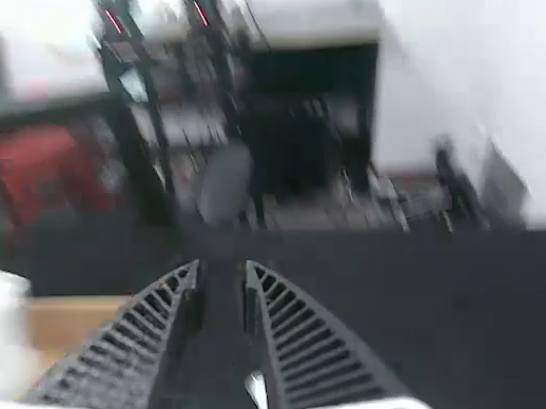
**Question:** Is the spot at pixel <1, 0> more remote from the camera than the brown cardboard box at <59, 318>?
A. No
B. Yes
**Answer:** B

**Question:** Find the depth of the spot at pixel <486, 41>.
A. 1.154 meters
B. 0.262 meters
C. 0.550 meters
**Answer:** A

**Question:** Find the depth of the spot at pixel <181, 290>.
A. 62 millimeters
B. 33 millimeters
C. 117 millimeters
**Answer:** C

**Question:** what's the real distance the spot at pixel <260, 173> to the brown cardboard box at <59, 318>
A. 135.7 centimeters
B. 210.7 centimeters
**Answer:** A

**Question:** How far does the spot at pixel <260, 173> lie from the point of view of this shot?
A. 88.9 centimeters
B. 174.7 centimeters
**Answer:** B

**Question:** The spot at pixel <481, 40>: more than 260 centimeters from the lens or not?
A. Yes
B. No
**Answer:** B

